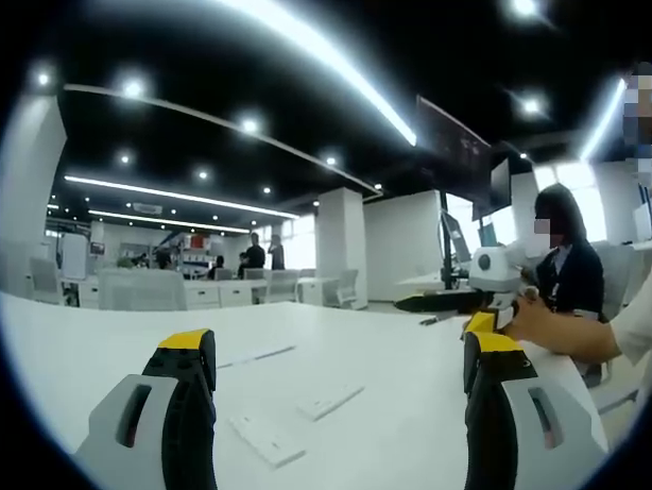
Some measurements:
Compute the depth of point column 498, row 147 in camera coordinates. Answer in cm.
275.9
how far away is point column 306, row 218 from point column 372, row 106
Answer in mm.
3924
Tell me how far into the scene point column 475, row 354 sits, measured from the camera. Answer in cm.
8.1
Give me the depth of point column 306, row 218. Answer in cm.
606.4
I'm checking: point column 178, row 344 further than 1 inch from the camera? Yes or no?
Yes.
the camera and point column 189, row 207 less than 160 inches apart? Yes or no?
No.
